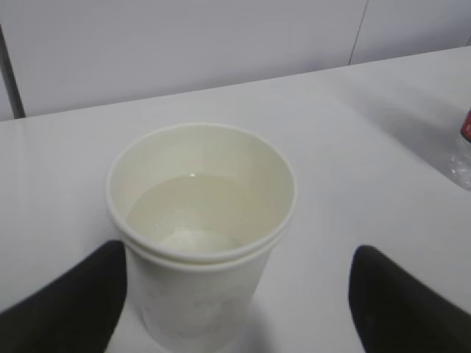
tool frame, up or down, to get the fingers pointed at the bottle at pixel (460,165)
It's down in the gripper's frame.
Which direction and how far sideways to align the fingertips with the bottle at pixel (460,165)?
It comes to 19.9 cm to the right.
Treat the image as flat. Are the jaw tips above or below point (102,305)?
The jaw tips appear above point (102,305) in the image.
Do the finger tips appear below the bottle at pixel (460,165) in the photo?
Yes.
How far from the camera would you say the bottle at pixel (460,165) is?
I'd estimate 33.0 cm.
